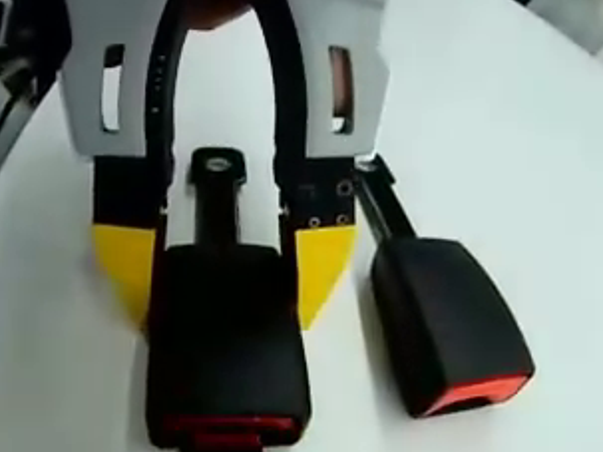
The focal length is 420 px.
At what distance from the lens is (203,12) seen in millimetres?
133

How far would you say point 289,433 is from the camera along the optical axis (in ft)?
0.400

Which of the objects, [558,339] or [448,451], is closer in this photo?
[448,451]

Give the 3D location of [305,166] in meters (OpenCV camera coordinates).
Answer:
(0.002, -0.020, 0.143)

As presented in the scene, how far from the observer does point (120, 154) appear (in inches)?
4.89

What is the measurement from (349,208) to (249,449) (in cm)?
8.9

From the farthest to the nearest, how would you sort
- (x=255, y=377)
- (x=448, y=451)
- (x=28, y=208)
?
1. (x=28, y=208)
2. (x=448, y=451)
3. (x=255, y=377)

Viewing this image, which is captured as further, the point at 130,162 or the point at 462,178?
the point at 462,178

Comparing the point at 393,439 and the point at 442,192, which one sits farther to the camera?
the point at 442,192

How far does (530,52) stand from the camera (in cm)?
64.0

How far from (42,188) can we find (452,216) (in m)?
0.233

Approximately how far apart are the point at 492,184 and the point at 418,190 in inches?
2.77

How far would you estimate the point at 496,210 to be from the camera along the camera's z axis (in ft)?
0.852

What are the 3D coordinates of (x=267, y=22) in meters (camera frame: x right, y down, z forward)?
(-0.008, -0.067, 0.127)

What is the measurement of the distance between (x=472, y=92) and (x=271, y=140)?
252mm

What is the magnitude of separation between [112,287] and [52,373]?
4.6 centimetres

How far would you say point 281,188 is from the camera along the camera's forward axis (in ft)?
0.488

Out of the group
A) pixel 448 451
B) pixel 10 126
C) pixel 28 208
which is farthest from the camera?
pixel 10 126

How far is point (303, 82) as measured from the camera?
0.428 ft

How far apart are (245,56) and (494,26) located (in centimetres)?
61.1

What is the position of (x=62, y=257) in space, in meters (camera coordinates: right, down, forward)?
(-0.108, 0.011, 0.172)

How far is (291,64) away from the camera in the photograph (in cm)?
13.1

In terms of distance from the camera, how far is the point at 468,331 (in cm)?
15.1
